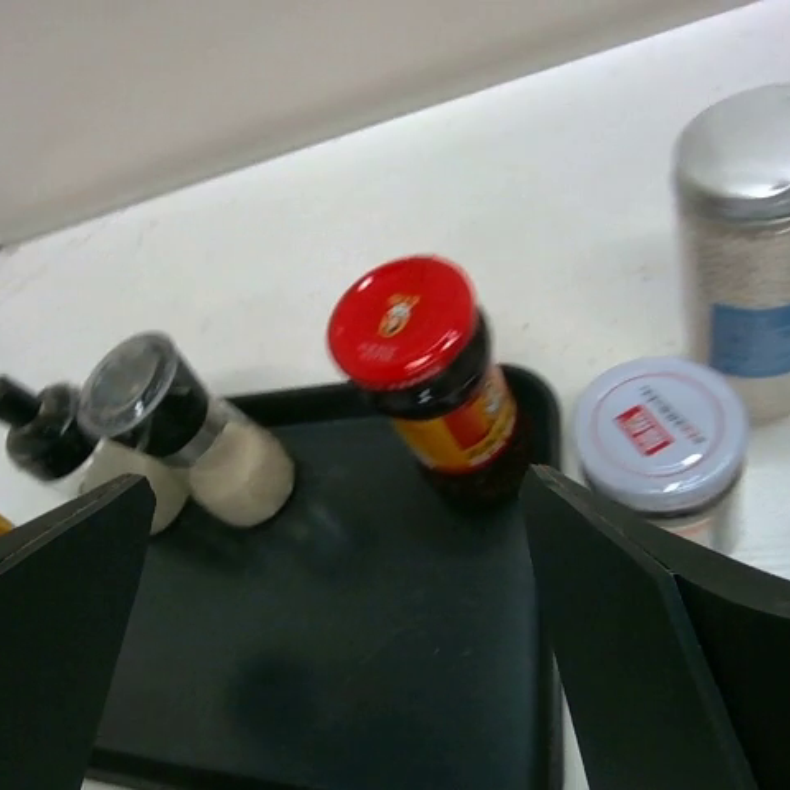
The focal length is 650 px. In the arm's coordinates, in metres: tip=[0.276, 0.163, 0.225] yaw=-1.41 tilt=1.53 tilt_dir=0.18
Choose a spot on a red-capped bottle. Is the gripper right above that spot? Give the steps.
Red-capped bottle: pixel (410, 338)
Going straight down, the gripper lands at: (540, 685)
Gap right in the picture ≈ -0.002 m
Gap up in the picture ≈ 0.103 m
Picture right, in the arm's axes = (cos(yaw), sin(yaw)) = (cos(-1.41), sin(-1.41)) = (0.160, -0.987)
Picture up, in the arm's axes = (-sin(yaw), cos(yaw)) = (0.987, 0.160)
Move = gap right × picture right + gap up × picture up = -0.002 × (0.160, -0.987) + 0.103 × (0.987, 0.160) = (0.101, 0.018) m
Goal = tip + move = (0.276, 0.163) + (0.101, 0.018) = (0.377, 0.181) m
Length of the move = √(0.101² + 0.018²) = 0.103 m
Lined up (within 0.02 m)? 0.103 ≥ 0.02, so no
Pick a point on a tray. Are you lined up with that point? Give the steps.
Tray: pixel (344, 645)
Going straight down, the gripper lands at: (540, 685)
Gap right in the picture ≈ -0.099 m
Gap up in the picture ≈ 0.031 m
Picture right, in the arm's axes = (cos(yaw), sin(yaw)) = (cos(-1.41), sin(-1.41)) = (0.160, -0.987)
Picture up, in the arm's axes = (-sin(yaw), cos(yaw)) = (0.987, 0.160)
Move = gap right × picture right + gap up × picture up = -0.099 × (0.160, -0.987) + 0.031 × (0.987, 0.160) = (0.015, 0.103) m
Goal = tip + move = (0.276, 0.163) + (0.015, 0.103) = (0.291, 0.266) m
Length of the move = √(0.015² + 0.103²) = 0.104 m
Lined up (within 0.02 m)? 0.104 ≥ 0.02, so no
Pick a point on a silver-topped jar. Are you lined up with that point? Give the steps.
Silver-topped jar: pixel (772, 163)
Going straight down, the gripper lands at: (540, 685)
Gap right in the picture ≈ 0.134 m
Gap up in the picture ≈ 0.116 m
Picture right, in the arm's axes = (cos(yaw), sin(yaw)) = (cos(-1.41), sin(-1.41)) = (0.160, -0.987)
Picture up, in the arm's axes = (-sin(yaw), cos(yaw)) = (0.987, 0.160)
Move = gap right × picture right + gap up × picture up = 0.134 × (0.160, -0.987) + 0.116 × (0.987, 0.160) = (0.136, -0.114) m
Goal = tip + move = (0.276, 0.163) + (0.136, -0.114) = (0.412, 0.049) m
Length of the move = √(0.136² + (-0.114)²) = 0.177 m
Lined up (within 0.02 m)? 0.177 ≥ 0.02, so no
